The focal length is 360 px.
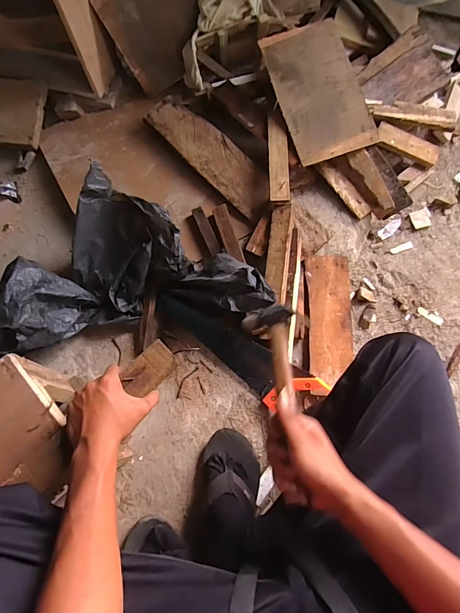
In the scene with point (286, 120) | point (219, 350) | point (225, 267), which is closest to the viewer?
point (225, 267)

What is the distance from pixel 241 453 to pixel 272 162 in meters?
0.639

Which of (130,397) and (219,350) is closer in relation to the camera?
(130,397)

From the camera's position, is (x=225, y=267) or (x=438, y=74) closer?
(x=225, y=267)

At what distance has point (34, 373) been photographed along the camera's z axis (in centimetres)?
60.7

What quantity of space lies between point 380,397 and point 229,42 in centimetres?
96.5

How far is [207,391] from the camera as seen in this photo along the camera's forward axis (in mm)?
754

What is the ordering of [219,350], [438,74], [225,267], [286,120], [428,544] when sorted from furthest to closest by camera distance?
[438,74], [286,120], [219,350], [225,267], [428,544]

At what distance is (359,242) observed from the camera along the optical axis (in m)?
0.872

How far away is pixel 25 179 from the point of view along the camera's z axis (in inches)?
36.92

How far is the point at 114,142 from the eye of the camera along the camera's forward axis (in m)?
0.946

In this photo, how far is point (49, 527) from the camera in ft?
1.275

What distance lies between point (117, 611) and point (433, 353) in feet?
1.600

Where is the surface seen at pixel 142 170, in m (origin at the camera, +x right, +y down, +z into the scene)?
(-0.221, -0.347, 0.919)

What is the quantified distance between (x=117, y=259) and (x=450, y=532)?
73.2cm

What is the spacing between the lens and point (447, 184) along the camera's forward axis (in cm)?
94.0

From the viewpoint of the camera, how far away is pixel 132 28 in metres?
0.875

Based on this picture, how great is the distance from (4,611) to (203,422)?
17.06 inches

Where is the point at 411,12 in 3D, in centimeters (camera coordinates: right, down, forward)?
(51.2, -83.0, 102.1)

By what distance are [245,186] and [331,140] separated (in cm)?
22.8

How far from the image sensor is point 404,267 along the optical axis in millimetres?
870

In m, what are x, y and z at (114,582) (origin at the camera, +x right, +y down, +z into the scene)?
(-0.107, 0.257, 0.335)

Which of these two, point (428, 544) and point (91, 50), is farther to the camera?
point (91, 50)
